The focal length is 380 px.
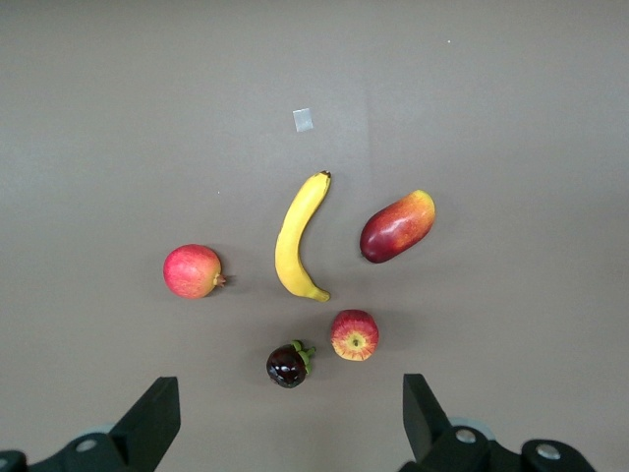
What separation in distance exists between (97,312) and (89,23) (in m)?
0.426

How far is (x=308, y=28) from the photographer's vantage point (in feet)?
1.721

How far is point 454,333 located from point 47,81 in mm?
707

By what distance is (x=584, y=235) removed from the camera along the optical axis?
0.546 metres

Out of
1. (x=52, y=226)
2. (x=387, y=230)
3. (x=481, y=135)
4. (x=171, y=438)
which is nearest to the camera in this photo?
(x=171, y=438)

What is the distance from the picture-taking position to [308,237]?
1.857ft

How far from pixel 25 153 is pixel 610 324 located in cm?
91.0

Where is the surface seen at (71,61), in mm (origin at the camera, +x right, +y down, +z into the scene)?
(-355, -258, 544)

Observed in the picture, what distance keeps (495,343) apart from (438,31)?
458 millimetres

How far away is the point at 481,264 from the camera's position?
559 millimetres

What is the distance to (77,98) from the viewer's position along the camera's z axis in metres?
0.551

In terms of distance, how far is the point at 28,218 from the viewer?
57.9 centimetres

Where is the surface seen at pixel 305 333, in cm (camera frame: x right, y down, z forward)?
(-1.9, 14.4, 58.7)

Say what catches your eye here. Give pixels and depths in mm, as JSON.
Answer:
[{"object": "banana", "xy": [298, 236], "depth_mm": 542}]

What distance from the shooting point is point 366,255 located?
0.526 meters

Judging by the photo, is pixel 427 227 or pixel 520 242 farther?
pixel 520 242

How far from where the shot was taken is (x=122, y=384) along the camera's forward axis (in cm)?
61.1
